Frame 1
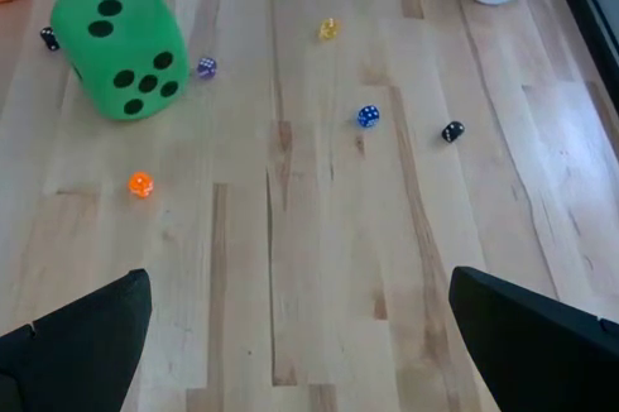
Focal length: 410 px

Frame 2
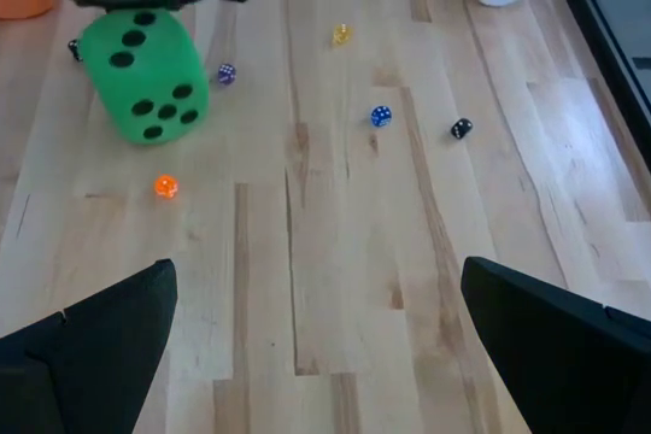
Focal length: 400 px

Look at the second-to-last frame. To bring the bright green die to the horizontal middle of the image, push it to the right.
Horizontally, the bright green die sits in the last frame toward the left.
